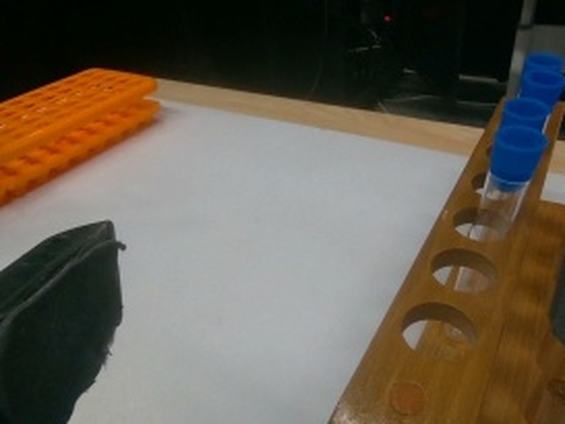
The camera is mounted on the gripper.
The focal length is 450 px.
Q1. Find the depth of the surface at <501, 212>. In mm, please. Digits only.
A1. 165

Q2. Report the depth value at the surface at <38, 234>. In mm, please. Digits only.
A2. 362

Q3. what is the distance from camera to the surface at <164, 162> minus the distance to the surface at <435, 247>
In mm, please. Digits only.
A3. 269

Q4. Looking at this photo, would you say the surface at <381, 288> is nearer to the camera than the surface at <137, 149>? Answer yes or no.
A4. yes

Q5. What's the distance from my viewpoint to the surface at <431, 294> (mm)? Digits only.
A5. 150

